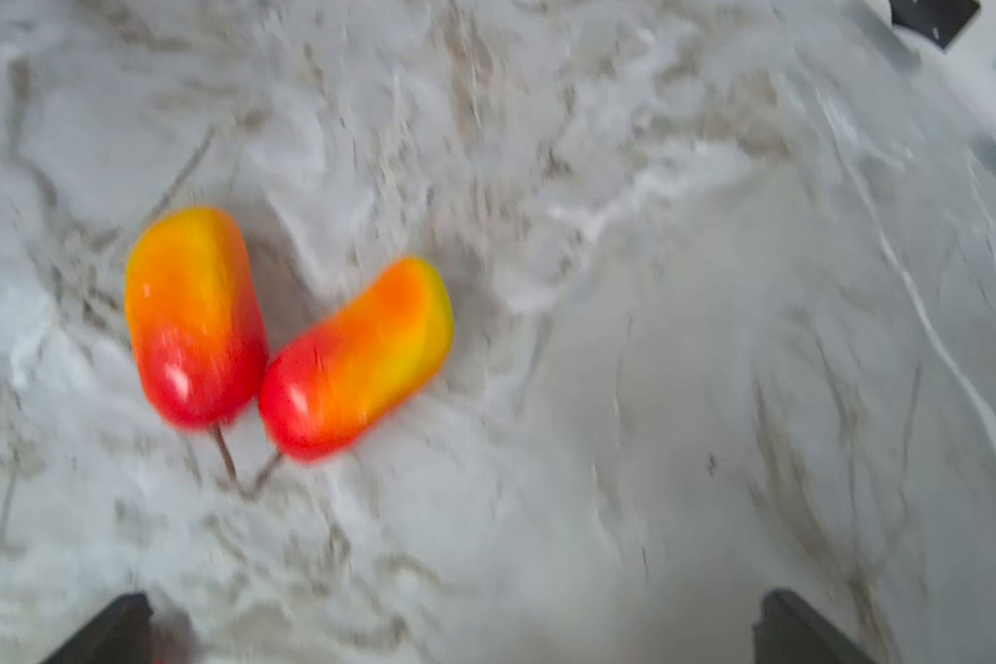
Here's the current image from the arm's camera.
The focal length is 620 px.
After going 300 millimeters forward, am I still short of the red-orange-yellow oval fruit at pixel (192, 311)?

No

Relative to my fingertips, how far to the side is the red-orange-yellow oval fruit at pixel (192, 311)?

90 millimeters to the left

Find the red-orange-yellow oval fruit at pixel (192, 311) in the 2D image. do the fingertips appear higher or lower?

Lower

